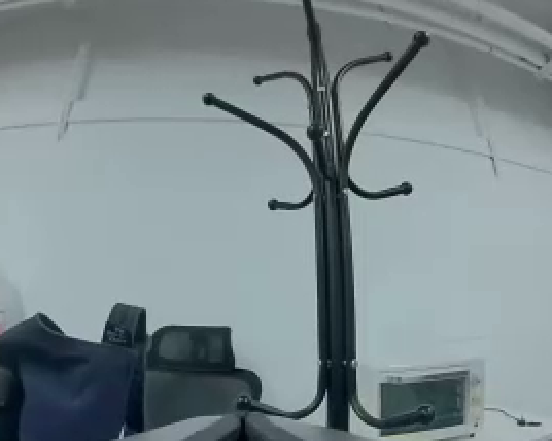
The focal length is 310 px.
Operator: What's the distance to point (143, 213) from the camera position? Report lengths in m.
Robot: 1.381 m.
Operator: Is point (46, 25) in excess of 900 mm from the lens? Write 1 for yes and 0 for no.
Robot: 1
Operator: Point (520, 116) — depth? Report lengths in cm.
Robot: 219.3 cm.
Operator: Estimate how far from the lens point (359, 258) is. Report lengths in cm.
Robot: 150.9 cm.
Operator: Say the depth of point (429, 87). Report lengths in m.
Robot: 2.056 m.
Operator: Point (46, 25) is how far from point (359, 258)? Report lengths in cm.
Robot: 255.7 cm.
